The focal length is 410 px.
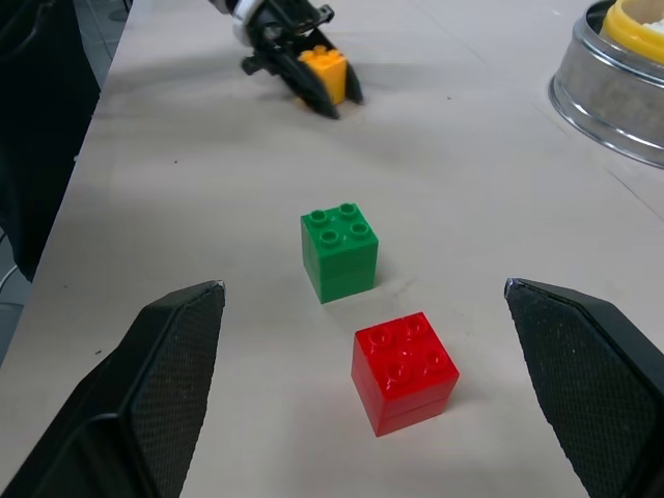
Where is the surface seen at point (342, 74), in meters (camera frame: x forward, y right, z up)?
(0.343, 0.014, 0.147)

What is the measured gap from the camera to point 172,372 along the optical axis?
6.9 centimetres

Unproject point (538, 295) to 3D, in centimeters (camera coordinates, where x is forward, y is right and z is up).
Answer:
(8.7, 4.6, -1.0)

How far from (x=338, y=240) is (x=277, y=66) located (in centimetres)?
20.4

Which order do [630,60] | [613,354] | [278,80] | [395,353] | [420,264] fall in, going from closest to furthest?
1. [613,354]
2. [395,353]
3. [420,264]
4. [630,60]
5. [278,80]

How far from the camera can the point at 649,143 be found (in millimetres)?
313

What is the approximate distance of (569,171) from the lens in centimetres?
30.1

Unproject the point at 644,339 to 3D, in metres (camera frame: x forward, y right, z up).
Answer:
(0.068, 0.053, -0.015)

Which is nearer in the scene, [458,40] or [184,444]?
[184,444]

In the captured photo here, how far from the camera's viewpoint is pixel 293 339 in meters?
0.199

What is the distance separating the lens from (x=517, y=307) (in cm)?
9.8

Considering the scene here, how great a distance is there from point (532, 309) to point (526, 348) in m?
0.010

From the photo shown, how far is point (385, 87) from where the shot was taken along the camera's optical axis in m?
0.373

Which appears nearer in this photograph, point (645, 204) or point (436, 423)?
point (436, 423)

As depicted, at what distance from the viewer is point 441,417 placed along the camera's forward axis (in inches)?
6.81

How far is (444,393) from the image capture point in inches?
6.27

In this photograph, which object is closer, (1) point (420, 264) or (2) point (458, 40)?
(1) point (420, 264)

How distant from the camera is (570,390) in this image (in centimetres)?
7.6

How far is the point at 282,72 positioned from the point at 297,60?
1.5 cm

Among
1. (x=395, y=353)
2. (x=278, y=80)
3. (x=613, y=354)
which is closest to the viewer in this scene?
(x=613, y=354)

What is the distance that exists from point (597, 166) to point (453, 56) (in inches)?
7.68

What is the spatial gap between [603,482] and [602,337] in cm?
2.4

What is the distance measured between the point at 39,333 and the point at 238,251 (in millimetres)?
106
